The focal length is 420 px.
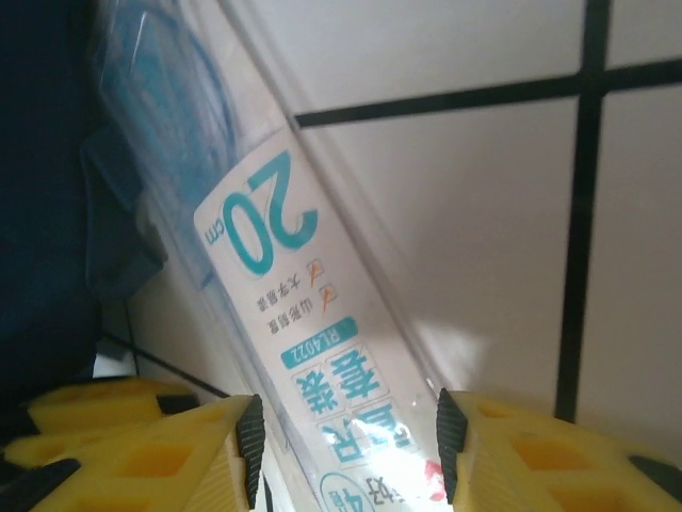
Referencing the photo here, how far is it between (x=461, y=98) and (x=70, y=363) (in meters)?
0.195

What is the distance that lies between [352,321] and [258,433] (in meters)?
0.038

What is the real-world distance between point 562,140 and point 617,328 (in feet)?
0.114

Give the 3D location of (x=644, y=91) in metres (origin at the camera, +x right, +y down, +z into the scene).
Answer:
(0.047, -0.026, 0.065)

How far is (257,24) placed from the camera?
0.114 metres

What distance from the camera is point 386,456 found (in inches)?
4.56

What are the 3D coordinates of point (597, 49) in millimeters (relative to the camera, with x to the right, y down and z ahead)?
(42, -34, 68)

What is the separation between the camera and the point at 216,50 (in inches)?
4.97

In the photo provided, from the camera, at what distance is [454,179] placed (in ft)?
0.288

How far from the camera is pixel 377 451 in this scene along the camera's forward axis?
117 mm

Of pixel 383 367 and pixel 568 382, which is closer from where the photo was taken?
pixel 568 382

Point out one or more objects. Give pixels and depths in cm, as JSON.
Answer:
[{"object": "packet", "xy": [288, 288], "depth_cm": 12.7}]

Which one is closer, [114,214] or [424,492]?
[424,492]

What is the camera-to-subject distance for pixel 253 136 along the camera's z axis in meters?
0.124

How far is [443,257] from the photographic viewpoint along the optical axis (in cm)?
9.3

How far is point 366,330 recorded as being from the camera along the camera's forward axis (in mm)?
112
